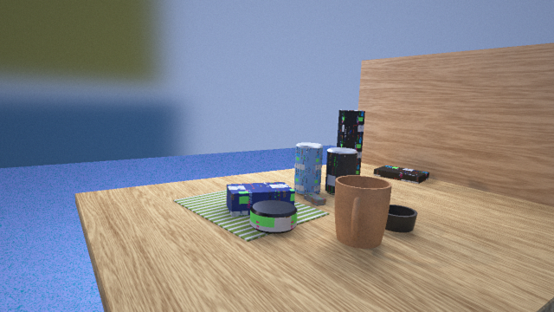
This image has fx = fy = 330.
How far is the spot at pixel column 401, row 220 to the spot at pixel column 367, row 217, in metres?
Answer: 0.115 meters.
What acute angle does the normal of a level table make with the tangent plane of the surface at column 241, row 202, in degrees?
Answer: 0°.
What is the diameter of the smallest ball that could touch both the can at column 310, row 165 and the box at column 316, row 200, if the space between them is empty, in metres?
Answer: 0.012 meters.
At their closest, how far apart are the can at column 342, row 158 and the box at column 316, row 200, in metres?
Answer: 0.057 meters.
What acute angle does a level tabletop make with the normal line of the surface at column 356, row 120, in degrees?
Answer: 0°.
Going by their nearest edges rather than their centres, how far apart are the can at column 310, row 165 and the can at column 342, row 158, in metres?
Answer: 0.015 meters.
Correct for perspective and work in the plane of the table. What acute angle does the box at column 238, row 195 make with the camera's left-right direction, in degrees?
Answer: 16°.
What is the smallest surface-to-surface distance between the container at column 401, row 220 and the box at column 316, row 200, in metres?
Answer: 0.128 meters.
